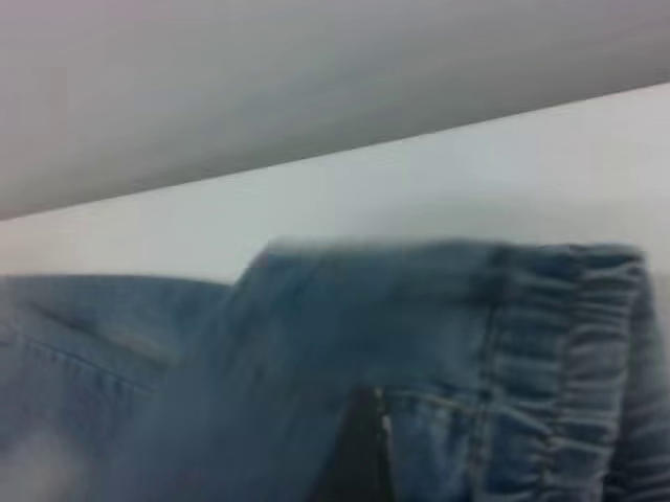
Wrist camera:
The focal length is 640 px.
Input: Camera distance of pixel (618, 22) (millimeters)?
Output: 355
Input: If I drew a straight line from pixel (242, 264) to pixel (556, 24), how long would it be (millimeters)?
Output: 222
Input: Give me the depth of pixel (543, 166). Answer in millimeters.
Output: 273
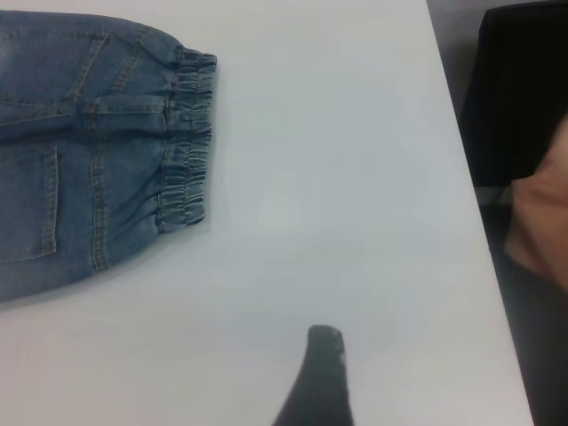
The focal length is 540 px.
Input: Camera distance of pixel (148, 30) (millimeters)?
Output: 601
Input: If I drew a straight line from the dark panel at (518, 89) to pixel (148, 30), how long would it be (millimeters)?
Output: 499
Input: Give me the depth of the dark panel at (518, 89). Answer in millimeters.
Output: 752
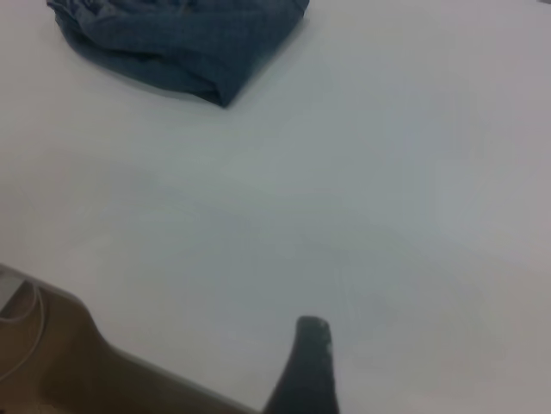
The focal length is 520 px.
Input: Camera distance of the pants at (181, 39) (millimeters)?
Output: 545
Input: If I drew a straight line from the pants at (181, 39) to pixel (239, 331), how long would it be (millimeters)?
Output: 312
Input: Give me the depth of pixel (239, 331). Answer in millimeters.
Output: 408
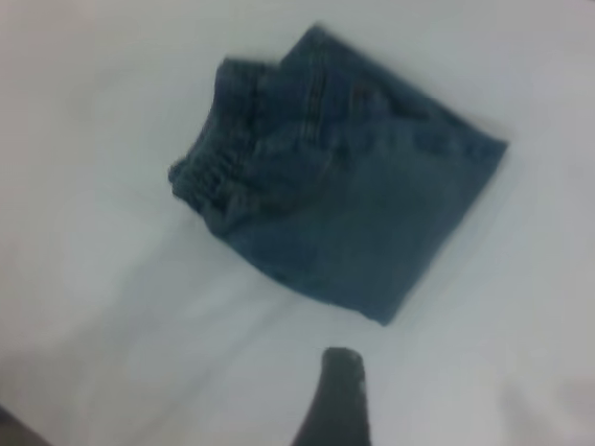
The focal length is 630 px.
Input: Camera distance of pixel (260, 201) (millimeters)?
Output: 564
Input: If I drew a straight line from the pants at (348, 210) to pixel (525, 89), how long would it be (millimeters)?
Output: 181
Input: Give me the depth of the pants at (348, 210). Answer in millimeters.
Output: 529
